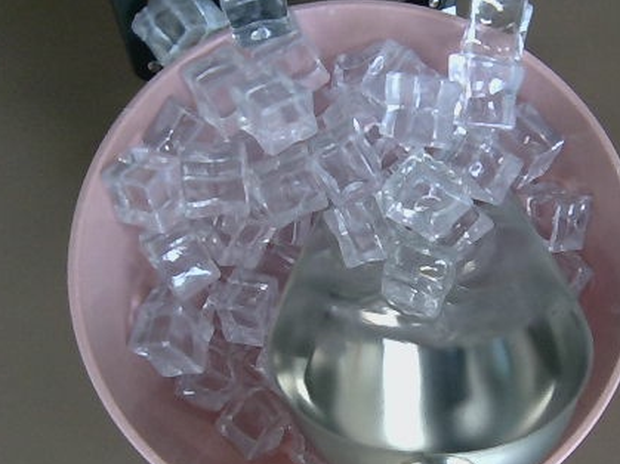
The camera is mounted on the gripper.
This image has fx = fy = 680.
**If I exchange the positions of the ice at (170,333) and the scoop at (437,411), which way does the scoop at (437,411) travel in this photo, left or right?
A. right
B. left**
B. left

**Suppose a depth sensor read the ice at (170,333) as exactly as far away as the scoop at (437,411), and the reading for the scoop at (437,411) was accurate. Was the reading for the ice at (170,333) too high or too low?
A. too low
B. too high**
A. too low

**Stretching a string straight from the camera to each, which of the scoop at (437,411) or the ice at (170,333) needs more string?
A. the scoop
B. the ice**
B. the ice

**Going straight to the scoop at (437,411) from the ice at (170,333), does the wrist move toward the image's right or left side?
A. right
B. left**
A. right

